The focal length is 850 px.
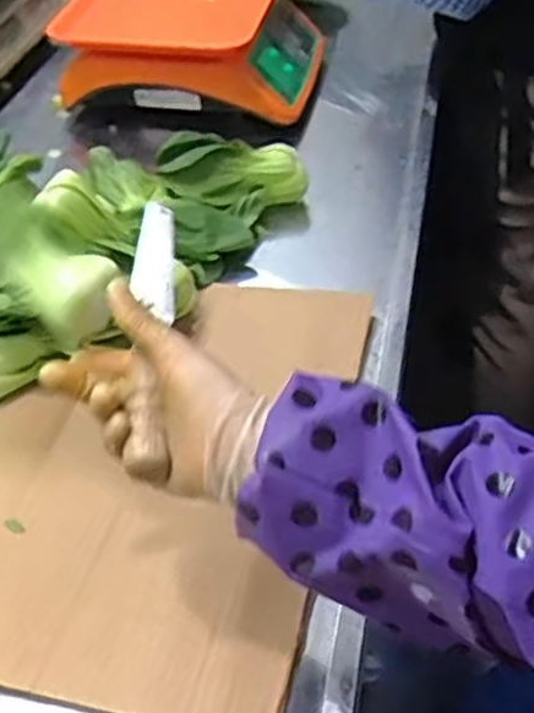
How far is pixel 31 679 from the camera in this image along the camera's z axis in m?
0.55

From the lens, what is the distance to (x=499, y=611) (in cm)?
37.0

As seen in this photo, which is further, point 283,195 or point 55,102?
point 55,102

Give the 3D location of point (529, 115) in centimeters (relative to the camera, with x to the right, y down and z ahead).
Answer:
(31.4, -28.6, 101.5)

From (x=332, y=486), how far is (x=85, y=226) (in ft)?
1.49

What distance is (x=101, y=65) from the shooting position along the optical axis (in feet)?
3.16

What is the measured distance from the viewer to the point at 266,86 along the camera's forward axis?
94.9 cm

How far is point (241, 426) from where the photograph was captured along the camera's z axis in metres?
0.42

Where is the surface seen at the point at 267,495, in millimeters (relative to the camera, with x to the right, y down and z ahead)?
(1, 66, 401)

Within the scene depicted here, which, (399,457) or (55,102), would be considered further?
(55,102)

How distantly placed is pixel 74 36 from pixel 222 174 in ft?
0.82

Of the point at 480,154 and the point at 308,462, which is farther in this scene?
the point at 480,154

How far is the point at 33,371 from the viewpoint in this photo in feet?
2.25

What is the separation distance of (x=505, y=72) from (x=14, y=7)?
0.59 meters

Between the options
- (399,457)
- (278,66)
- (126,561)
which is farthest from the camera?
(278,66)

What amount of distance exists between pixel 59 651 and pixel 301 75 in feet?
2.33

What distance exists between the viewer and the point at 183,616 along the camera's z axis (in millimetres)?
564

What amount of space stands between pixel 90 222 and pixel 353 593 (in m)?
0.47

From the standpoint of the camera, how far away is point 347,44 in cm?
130.4

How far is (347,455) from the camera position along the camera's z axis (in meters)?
0.40

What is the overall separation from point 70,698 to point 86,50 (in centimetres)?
69.2

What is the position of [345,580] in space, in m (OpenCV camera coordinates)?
(0.038, 0.107, 0.403)

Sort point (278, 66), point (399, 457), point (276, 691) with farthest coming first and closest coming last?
point (278, 66) > point (276, 691) > point (399, 457)
